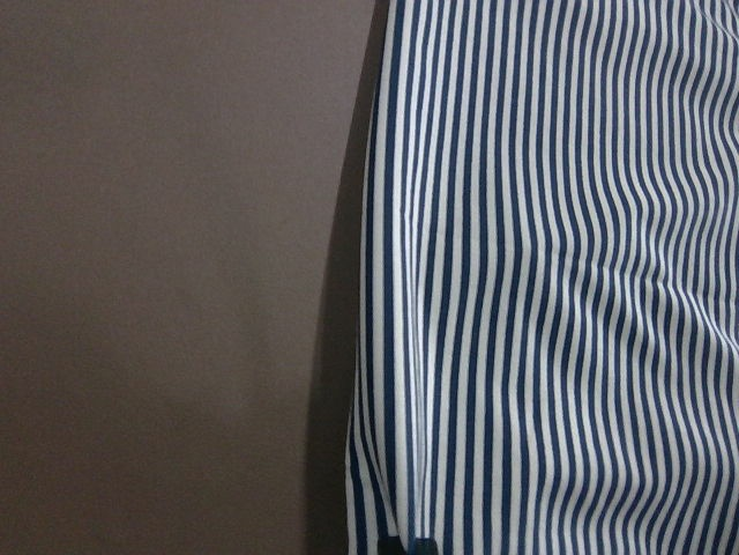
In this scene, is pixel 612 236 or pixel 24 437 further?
pixel 612 236

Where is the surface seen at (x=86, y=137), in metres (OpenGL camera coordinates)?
(-0.085, 0.043, -0.161)

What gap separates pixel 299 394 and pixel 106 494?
0.197ft

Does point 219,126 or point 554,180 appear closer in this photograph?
point 219,126

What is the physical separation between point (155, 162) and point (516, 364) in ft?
0.459

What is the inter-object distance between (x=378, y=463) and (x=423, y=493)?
0.088 feet

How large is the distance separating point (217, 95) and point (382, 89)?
0.193ft

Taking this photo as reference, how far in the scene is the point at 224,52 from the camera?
18.0 centimetres

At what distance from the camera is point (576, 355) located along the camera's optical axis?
0.202m

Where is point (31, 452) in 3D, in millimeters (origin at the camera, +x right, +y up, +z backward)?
(-92, -47, -145)

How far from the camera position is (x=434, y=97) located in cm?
20.1

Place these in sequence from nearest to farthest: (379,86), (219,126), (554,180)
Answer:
(219,126) < (379,86) < (554,180)

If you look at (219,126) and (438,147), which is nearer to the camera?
(219,126)

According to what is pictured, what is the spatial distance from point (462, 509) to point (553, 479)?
3.7 cm

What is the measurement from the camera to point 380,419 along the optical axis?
146 mm

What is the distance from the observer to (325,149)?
18.7 cm

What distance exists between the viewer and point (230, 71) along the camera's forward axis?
7.06 inches

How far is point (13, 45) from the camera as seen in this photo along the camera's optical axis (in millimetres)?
158

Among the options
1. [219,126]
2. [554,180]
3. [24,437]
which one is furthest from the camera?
[554,180]

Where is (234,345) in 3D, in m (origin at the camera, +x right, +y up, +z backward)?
(-0.042, -0.020, -0.167)

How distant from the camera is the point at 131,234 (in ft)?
0.530

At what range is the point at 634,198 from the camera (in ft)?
0.760

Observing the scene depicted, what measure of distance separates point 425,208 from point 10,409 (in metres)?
0.141
